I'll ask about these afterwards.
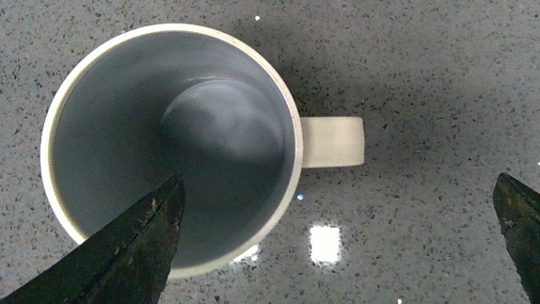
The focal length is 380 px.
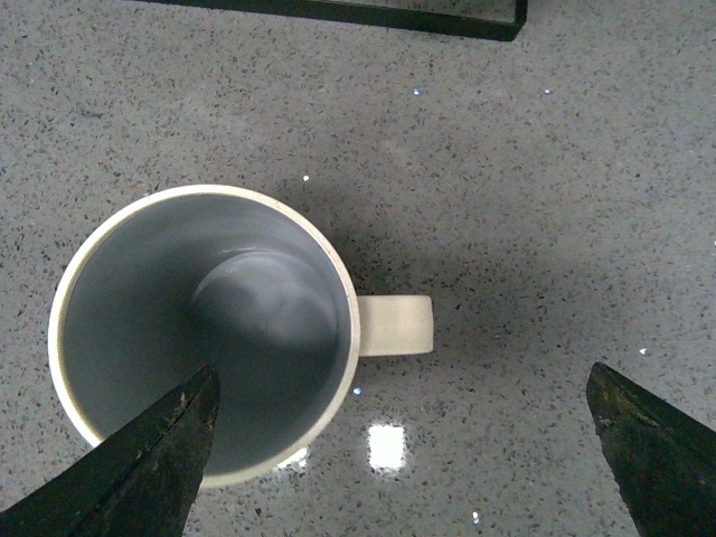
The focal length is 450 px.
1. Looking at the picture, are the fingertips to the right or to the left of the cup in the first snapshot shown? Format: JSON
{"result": "right"}
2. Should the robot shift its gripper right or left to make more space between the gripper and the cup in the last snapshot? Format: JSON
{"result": "right"}
